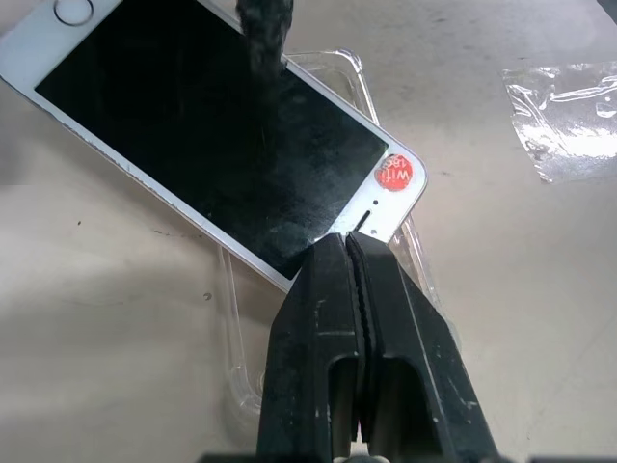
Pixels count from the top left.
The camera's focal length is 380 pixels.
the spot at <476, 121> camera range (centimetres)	14.3
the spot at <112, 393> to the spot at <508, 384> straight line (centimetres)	10.3
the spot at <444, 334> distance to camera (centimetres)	6.5
